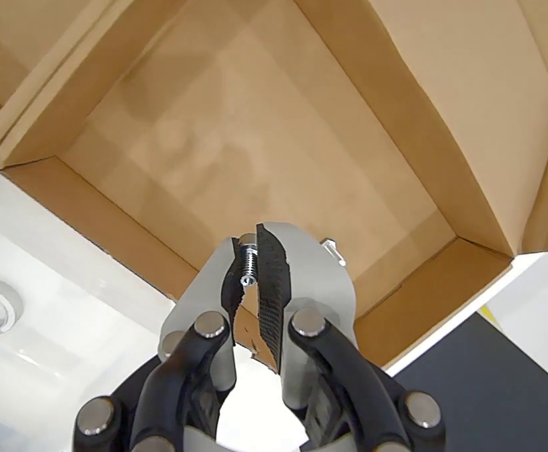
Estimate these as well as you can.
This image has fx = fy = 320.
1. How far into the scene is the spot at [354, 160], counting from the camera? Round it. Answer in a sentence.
From the lens, the spot at [354, 160] is about 28 cm away.
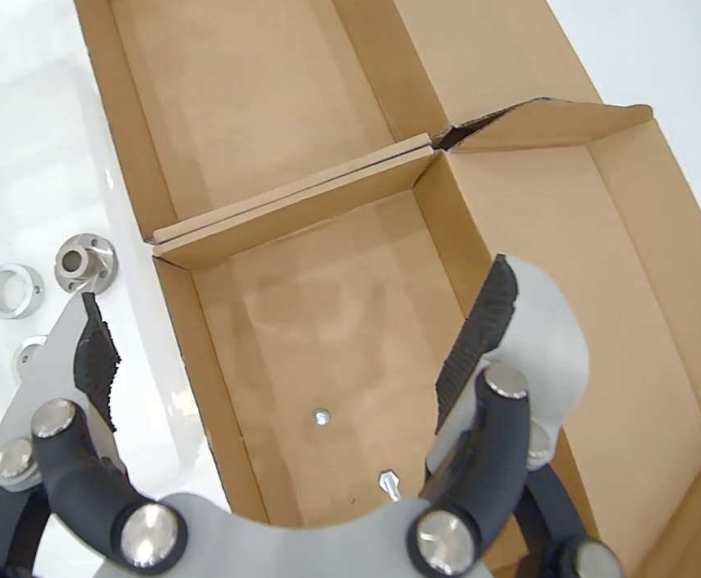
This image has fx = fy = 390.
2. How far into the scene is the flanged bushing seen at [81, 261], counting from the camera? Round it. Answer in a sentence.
From the lens, the flanged bushing seen at [81, 261] is about 31 cm away.
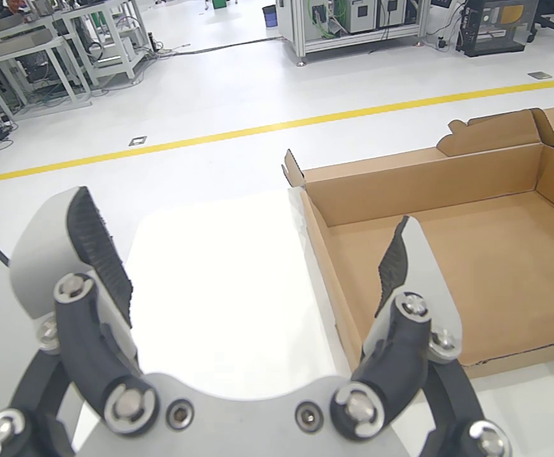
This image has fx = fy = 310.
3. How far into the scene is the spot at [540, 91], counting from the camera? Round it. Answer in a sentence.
From the lens, the spot at [540, 91] is about 204 cm away.
